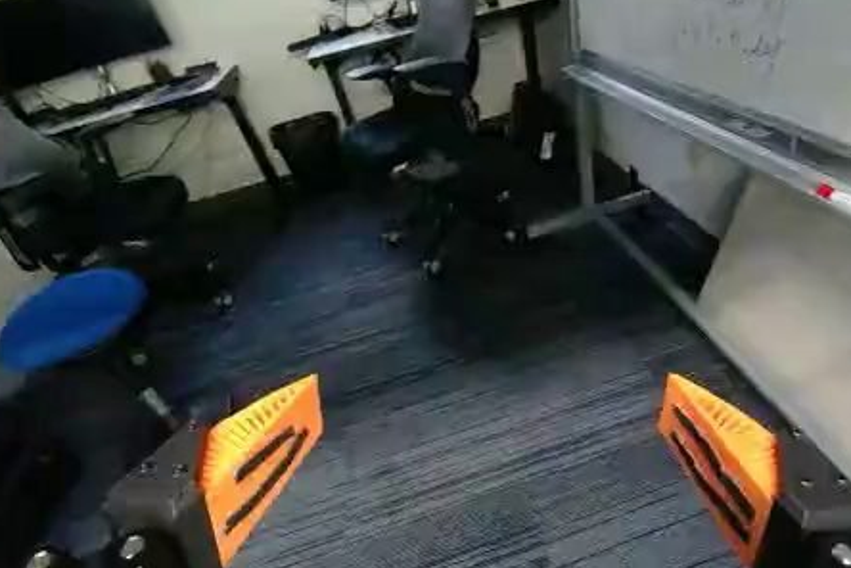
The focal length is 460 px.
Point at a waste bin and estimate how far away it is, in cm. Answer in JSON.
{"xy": [307, 141], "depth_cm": 257.9}
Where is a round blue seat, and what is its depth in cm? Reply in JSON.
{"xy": [87, 307], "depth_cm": 109.3}
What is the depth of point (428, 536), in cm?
107.0
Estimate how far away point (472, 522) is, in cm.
107.4
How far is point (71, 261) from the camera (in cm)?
164.0
